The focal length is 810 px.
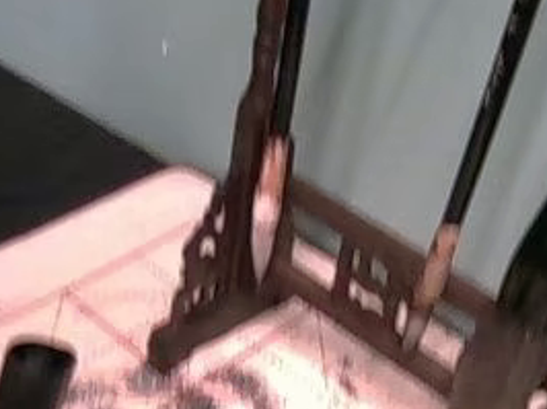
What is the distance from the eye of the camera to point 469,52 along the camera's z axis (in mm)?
482

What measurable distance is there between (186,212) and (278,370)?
5.85 inches

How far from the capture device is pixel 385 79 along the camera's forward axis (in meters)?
0.524

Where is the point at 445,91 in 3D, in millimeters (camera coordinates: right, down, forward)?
(104, -68, 501)

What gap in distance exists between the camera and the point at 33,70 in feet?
2.402

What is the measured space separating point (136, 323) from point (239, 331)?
5.9cm

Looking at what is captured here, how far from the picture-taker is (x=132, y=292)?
0.477 meters

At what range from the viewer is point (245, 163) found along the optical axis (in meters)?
0.406

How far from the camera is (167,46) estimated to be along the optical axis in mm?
627

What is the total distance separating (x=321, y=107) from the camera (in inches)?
22.16

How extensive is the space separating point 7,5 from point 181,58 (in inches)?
7.79

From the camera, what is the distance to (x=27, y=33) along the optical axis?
0.718 meters

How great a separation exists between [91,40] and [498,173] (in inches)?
14.19

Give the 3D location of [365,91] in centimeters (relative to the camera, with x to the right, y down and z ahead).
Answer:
(6.0, -7.3, 53.7)

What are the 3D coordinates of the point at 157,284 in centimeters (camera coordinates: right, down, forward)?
(-7.0, 4.9, 48.7)

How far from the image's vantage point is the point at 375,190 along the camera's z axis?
56.3 centimetres
